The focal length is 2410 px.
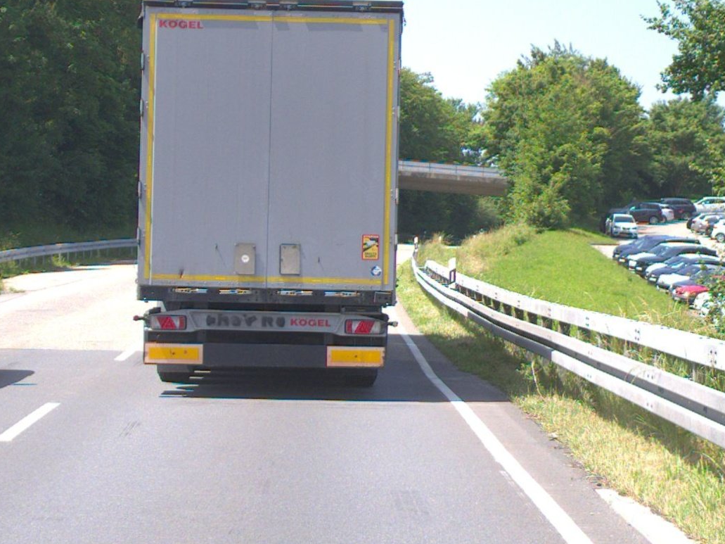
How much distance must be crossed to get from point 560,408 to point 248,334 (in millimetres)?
3510

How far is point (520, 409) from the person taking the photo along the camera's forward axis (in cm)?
2209

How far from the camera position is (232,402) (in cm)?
2259

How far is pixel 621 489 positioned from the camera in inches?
588

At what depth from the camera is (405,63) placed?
2278 centimetres

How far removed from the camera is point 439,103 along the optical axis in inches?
906

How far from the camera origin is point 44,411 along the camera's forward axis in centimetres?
2073

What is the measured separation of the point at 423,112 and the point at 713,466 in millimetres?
8516

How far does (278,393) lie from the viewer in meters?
23.6

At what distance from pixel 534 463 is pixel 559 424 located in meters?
3.61

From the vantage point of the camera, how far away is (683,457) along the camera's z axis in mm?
15669

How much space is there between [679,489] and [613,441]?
4019 millimetres

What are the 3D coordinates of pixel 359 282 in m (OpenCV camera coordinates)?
(-0.02, 0.10, 22.95)

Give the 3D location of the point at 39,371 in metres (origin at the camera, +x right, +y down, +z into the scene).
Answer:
(-3.52, 1.08, 26.25)

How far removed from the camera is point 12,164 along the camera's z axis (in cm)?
7423

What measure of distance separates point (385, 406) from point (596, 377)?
2.77 metres

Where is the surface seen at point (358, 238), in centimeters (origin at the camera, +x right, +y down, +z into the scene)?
(-3, -31, 2307)

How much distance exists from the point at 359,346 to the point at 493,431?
374cm

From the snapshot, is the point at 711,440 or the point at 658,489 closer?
the point at 658,489
